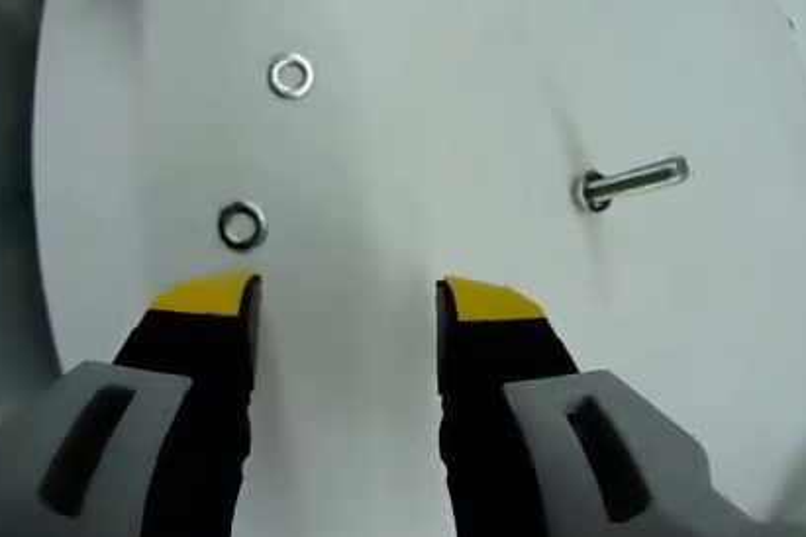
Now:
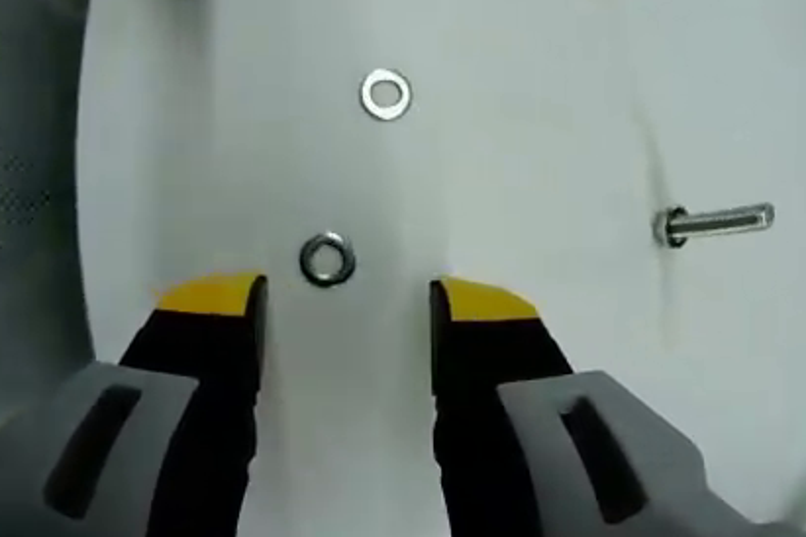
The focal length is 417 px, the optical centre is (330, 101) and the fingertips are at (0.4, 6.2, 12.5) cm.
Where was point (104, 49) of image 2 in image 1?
[57, 58]
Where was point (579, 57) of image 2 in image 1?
[482, 33]
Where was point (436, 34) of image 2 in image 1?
[339, 20]
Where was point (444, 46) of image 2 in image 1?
[347, 29]
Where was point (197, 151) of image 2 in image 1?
[134, 140]
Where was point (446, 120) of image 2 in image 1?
[355, 98]
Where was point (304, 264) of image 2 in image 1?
[222, 231]
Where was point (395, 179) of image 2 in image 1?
[303, 151]
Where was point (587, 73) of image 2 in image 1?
[491, 47]
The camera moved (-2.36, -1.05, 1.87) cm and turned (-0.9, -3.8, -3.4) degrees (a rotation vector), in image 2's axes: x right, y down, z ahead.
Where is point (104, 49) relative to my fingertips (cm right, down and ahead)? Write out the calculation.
Match in image 1: (57, 58)
Lens distortion: too large to triangulate
Depth ≈ 16.1 cm
Right of the camera ≈ -9.8 cm
Down from the camera ≈ -2.2 cm
Offset = (right, down, depth) − fingertips = (-9.8, -2.2, 16.1) − (0.4, 6.2, 12.5) = (-10.2, -8.4, 3.6) cm
Between the fingers? no
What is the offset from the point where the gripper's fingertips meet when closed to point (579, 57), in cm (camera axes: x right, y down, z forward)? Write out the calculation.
Match in image 1: (482, 33)
Lens distortion: too large to triangulate
Depth ≈ 15.6 cm
Right of the camera ≈ 10.7 cm
Down from the camera ≈ -1.9 cm
Offset = (right, down, depth) − fingertips = (10.7, -1.9, 15.6) − (0.4, 6.2, 12.5) = (10.3, -8.1, 3.1) cm
Between the fingers? no
